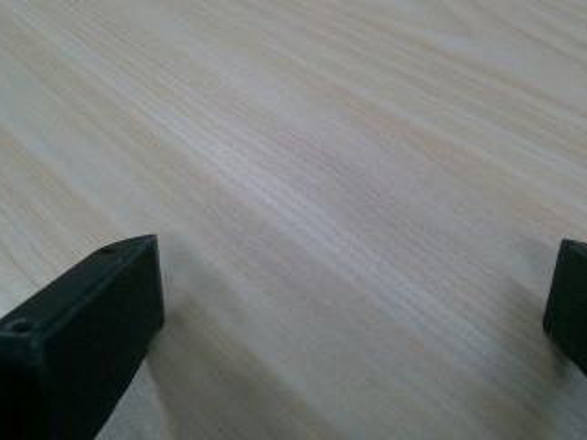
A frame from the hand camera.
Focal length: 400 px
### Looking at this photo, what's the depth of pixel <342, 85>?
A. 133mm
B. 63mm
A. 133mm

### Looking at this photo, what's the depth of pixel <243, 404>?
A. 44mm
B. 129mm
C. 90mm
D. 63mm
C. 90mm

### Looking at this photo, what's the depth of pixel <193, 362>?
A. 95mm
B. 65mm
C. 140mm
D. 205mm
A. 95mm

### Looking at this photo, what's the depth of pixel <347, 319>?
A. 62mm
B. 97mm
B. 97mm

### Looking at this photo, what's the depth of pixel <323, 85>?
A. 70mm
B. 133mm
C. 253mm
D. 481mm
B. 133mm

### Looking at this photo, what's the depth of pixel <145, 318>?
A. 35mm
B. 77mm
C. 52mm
B. 77mm

